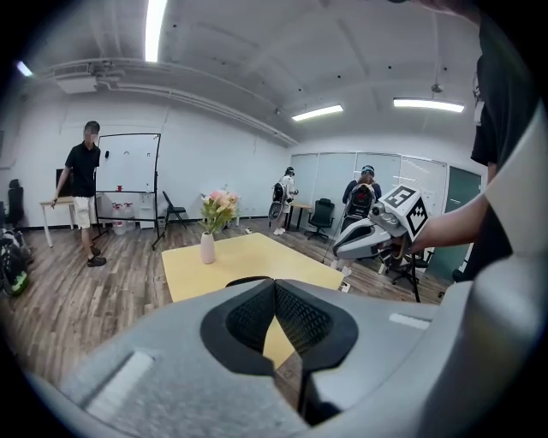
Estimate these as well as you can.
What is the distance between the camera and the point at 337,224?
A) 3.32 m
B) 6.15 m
A
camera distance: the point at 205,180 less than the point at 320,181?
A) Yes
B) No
A
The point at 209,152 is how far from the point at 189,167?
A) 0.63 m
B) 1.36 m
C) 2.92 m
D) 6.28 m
A
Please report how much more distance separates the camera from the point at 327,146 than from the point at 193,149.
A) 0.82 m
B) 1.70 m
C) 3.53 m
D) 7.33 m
A
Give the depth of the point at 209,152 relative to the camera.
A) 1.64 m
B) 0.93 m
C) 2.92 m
C
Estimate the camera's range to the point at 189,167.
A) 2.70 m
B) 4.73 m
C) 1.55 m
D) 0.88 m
A
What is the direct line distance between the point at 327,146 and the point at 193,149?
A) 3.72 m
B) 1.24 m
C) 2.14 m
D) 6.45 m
A
